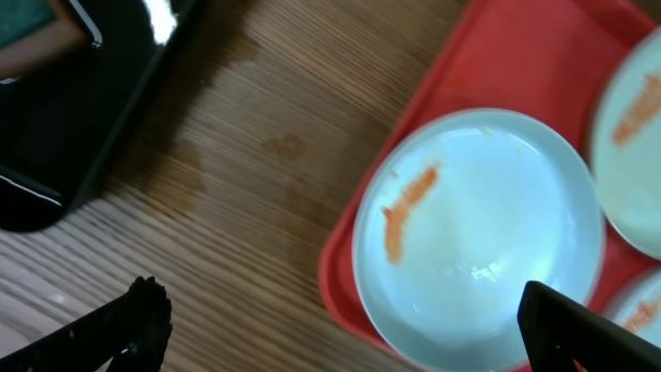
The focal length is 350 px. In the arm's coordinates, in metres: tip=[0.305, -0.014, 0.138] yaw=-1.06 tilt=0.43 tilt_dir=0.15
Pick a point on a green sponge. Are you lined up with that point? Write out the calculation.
Green sponge: at (25, 14)
Going straight down, the gripper lands at: (306, 215)
Gap right in the image ~ -0.150 m
Gap up in the image ~ 0.113 m
Image right, in the arm's axes = (cos(yaw), sin(yaw)) = (cos(-1.06), sin(-1.06)) = (0.489, -0.872)
Image up, in the arm's axes = (-sin(yaw), cos(yaw)) = (0.872, 0.489)
Move = gap right * image right + gap up * image up = -0.150 * (0.489, -0.872) + 0.113 * (0.872, 0.489) = (0.025, 0.186) m
Goal = tip + move = (0.305, -0.014) + (0.025, 0.186) = (0.330, 0.172) m
Length of the move = sqrt(0.025**2 + 0.186**2) = 0.188 m
Lined up (within 0.02 m)? 0.188 >= 0.02, so no
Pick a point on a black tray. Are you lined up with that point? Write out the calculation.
Black tray: at (66, 109)
Going straight down, the gripper lands at: (306, 215)
Gap right in the image ~ -0.145 m
Gap up in the image ~ 0.067 m
Image right, in the arm's axes = (cos(yaw), sin(yaw)) = (cos(-1.06), sin(-1.06)) = (0.489, -0.872)
Image up, in the arm's axes = (-sin(yaw), cos(yaw)) = (0.872, 0.489)
Move = gap right * image right + gap up * image up = -0.145 * (0.489, -0.872) + 0.067 * (0.872, 0.489) = (-0.012, 0.159) m
Goal = tip + move = (0.305, -0.014) + (-0.012, 0.159) = (0.293, 0.145) m
Length of the move = sqrt((-0.012)**2 + 0.159**2) = 0.159 m
Lined up (within 0.02 m)? 0.159 >= 0.02, so no
